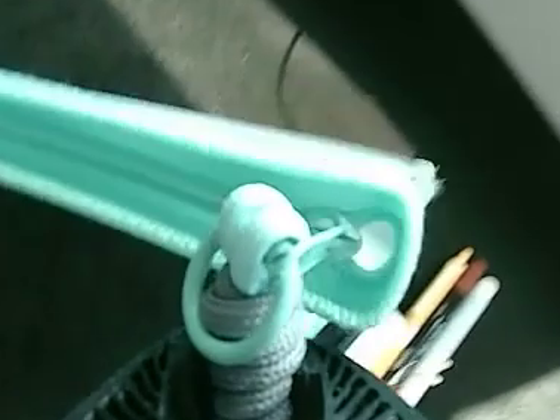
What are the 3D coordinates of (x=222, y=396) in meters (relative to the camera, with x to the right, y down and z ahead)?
(-0.010, 0.033, 0.119)

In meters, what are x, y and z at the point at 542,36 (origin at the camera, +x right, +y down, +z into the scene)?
(0.156, -0.103, 0.410)

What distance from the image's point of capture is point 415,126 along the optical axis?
1.458 feet

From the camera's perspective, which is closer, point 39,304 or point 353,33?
point 39,304

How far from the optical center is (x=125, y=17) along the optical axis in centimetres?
37.2

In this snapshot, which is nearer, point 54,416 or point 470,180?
point 54,416

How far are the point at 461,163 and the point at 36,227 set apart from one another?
0.28 m

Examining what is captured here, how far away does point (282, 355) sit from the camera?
0.381ft

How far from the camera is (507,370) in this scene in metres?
0.43

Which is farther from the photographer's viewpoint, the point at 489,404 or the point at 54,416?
the point at 489,404

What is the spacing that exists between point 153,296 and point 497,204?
0.25 meters

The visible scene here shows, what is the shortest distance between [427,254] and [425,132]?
3.25 inches

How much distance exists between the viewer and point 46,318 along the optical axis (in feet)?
1.02

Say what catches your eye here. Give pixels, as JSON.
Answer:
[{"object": "pouch", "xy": [134, 165]}]

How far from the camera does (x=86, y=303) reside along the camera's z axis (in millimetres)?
320

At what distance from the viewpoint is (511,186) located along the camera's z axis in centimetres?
46.8

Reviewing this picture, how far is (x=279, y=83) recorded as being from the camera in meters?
0.41

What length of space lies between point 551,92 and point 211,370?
0.37 meters
